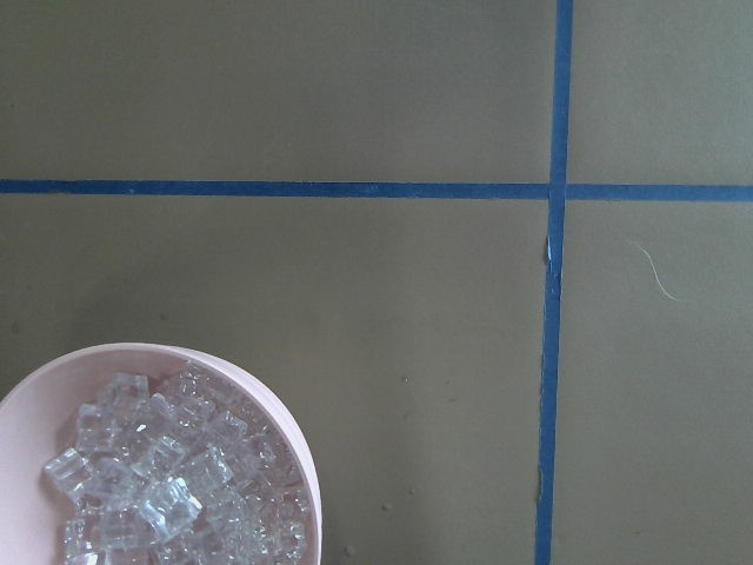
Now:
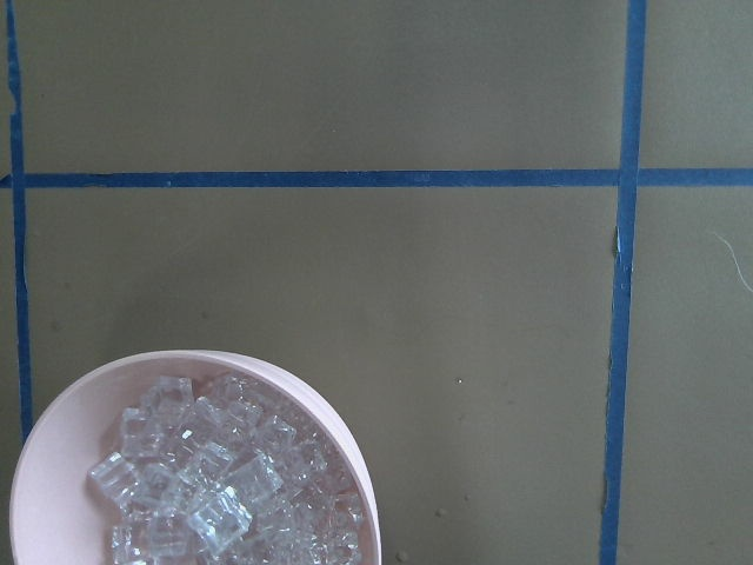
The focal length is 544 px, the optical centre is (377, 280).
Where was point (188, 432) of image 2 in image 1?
[142, 426]
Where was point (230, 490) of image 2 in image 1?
[181, 480]
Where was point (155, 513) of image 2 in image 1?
[109, 508]
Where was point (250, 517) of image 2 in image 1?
[200, 507]
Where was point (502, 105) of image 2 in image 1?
[444, 124]
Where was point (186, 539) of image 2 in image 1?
[138, 533]
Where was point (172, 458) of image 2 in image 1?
[126, 452]
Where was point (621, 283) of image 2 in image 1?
[552, 288]
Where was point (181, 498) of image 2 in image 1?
[134, 491]
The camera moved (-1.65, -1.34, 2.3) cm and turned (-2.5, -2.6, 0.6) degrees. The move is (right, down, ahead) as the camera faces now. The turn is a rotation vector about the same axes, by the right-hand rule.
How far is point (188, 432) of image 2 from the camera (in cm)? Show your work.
Same point in image 1: (142, 426)
Lens distortion: small
Without the rotation = (142, 426) rotated by (2.5, 2.6, -0.6) degrees = (174, 401)
Shift in y = 401 - 432 = -31 px
Pixels from centre = 401 - 280 = 121 px
Depth = (focal length * move down - pixels from centre * move ahead) / shift = (544 * (-1.34) - 121 * 2.3) / (-31) = (-728.96 - 278.3) / (-31) = -1007.26 / (-31) = 32.5 cm
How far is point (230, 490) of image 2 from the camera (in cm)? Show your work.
Same point in image 1: (181, 480)
Lens distortion: small
Without the rotation = (181, 480) rotated by (2.5, 2.6, -0.6) degrees = (213, 453)
Shift in y = 453 - 490 = -37 px
Pixels from centre = 453 - 280 = 173 px
Depth = (focal length * move down - pixels from centre * move ahead) / shift = (544 * (-1.34) - 173 * 2.3) / (-37) = (-728.96 - 397.9) / (-37) = -1126.86 / (-37) = 30.5 cm
